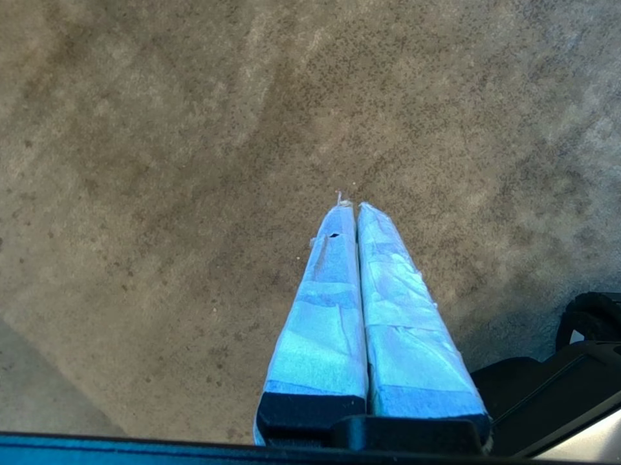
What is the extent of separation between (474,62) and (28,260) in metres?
0.599

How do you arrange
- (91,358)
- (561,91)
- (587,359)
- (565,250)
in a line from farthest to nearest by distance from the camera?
(91,358) > (565,250) > (561,91) > (587,359)

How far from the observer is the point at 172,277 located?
53.3 centimetres

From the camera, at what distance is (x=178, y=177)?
0.509m

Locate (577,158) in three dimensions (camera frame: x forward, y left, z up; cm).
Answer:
(49.6, -32.0, 8.9)

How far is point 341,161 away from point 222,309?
0.241m

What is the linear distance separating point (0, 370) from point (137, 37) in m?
0.475

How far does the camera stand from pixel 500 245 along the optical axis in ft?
1.698

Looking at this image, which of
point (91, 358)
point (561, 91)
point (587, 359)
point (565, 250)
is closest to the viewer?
point (587, 359)

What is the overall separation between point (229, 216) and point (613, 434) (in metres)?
0.421

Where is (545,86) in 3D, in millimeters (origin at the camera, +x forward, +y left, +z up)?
(482, -273, 169)

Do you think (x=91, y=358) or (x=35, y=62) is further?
(x=91, y=358)

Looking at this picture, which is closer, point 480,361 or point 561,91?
point 561,91

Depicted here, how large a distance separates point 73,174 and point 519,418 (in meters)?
0.544

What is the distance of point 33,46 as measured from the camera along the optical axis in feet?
1.596

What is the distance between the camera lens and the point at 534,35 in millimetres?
472

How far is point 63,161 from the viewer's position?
1.670ft

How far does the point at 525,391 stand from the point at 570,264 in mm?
236

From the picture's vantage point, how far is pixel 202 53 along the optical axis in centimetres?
48.4

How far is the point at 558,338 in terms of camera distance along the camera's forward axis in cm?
52.1

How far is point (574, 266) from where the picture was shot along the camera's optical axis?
0.521 meters

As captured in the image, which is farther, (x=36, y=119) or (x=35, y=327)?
(x=35, y=327)

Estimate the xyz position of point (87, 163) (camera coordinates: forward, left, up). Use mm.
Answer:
(509, 272, 84)
